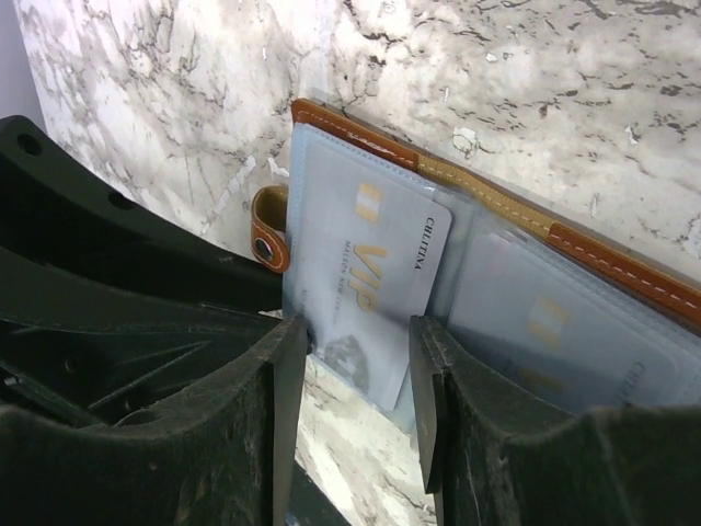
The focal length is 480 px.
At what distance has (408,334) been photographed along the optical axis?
149 mm

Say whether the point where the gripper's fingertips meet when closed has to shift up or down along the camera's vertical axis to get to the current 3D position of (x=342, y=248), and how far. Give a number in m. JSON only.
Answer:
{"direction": "up", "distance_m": 0.024}

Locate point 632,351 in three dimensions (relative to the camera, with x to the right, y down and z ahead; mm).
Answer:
(60, 19, 96)

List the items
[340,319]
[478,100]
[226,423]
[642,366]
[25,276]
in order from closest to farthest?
[226,423] < [642,366] < [478,100] < [25,276] < [340,319]

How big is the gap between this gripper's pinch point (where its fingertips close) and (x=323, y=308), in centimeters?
2.9

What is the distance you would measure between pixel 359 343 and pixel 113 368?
8.7 centimetres

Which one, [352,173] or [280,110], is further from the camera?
[280,110]

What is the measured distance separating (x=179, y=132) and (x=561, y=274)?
0.232m

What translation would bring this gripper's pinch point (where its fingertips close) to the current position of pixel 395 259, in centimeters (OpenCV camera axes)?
(1.1, -2.0, -0.7)

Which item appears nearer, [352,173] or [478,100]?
[478,100]

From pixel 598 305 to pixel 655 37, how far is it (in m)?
0.054

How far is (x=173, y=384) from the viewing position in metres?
0.179

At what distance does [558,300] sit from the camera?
0.107 metres

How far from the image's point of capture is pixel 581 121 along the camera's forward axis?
100 mm

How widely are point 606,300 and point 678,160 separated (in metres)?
0.031

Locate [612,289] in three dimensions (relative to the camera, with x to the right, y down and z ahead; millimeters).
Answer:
(57, 6, 100)

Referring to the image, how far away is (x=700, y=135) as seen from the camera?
0.274 ft

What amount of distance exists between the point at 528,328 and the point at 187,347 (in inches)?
4.47

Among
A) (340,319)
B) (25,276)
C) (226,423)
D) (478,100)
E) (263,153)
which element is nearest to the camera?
(226,423)

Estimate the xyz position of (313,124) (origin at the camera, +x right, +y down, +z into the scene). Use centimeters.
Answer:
(-1.2, -4.6, 15.7)

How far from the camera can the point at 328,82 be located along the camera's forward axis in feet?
0.528

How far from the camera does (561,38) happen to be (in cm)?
9.8

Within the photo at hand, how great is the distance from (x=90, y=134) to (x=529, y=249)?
42.7 cm

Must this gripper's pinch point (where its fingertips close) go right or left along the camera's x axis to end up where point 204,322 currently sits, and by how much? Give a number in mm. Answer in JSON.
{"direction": "left", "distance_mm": 52}

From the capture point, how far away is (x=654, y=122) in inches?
3.49

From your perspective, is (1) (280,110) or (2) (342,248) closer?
(2) (342,248)

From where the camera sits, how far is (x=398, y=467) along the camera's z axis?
0.199 m
